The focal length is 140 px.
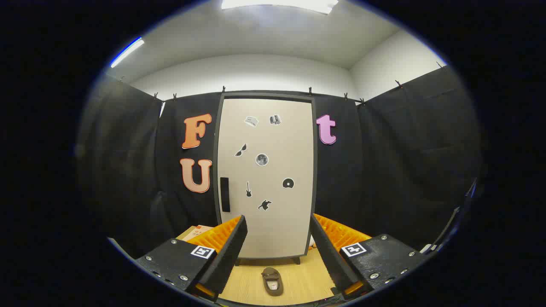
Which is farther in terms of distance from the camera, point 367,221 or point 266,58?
point 266,58

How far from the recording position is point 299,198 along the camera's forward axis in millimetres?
483

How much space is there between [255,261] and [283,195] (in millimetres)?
514

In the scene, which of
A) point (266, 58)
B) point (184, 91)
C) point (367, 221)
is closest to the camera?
point (367, 221)

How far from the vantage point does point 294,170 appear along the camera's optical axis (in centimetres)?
48.5

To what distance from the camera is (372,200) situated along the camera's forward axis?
2.981 ft

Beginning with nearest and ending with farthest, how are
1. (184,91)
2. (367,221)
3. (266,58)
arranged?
1. (367,221)
2. (184,91)
3. (266,58)

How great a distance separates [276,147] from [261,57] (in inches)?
60.87

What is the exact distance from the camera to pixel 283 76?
1.234 m

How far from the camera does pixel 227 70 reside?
114.9 cm

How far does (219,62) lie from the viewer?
3.745 feet

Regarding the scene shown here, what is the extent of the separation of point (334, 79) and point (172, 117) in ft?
5.953

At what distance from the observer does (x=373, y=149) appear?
953 mm

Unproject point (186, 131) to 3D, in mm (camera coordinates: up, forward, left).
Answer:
(261, 940, 736)

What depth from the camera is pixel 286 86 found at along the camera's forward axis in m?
1.216

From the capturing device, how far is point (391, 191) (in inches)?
29.56

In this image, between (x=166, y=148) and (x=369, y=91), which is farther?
(x=369, y=91)

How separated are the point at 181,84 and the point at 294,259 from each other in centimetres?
199.5

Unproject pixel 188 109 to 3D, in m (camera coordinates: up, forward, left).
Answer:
(0.496, 0.966, 0.768)

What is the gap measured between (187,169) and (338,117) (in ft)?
4.341

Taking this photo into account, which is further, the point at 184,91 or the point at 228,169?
the point at 184,91

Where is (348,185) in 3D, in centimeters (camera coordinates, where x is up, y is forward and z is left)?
(-25.3, 103.5, -59.0)

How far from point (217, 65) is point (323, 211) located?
2.016 metres
